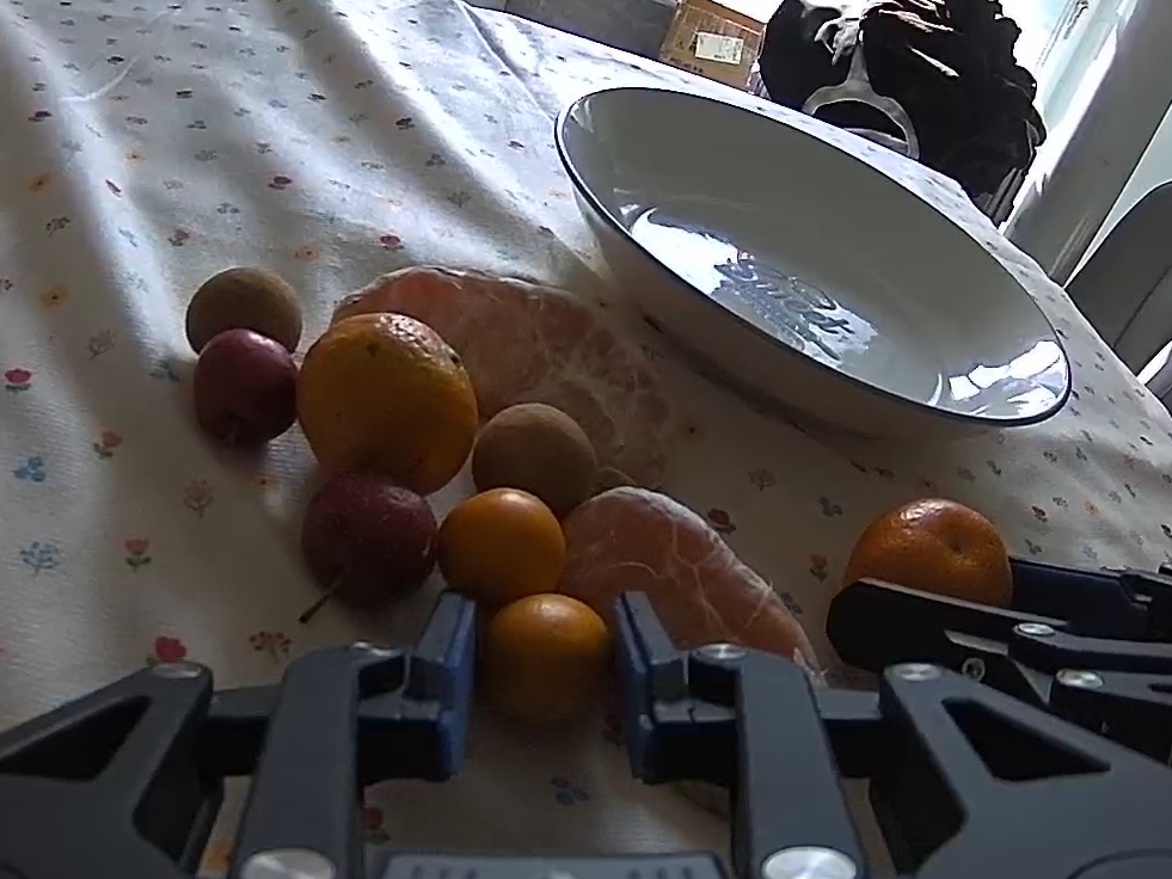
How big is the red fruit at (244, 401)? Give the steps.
Physical size ≈ 2.5 cm
Edges: (244, 329), (244, 444)
Size in the image = 444 - 329 = 115 px
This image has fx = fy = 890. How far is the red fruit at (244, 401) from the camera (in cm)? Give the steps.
Distance from the camera = focal length × physical size / size in the image = 890 × 2.5 / 115 = 19.3 cm
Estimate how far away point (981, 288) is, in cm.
34.3
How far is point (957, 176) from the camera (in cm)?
115.1
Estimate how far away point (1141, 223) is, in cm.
108.2
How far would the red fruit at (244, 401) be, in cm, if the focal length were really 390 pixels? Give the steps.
Distance from the camera = focal length × physical size / size in the image = 390 × 2.5 / 115 = 8.5 cm
